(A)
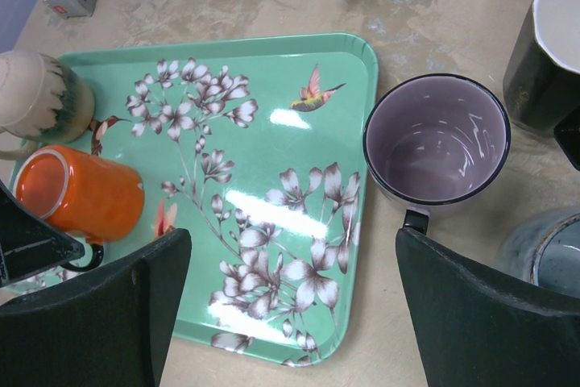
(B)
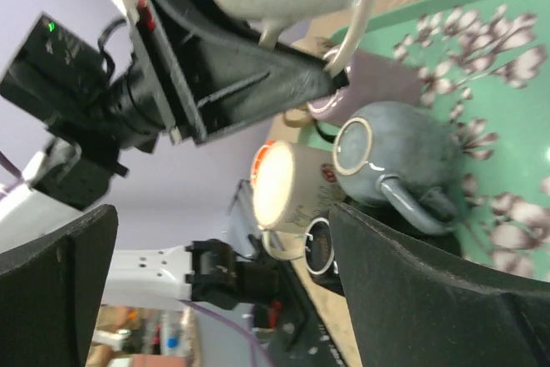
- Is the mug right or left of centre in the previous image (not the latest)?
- left
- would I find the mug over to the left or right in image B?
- right
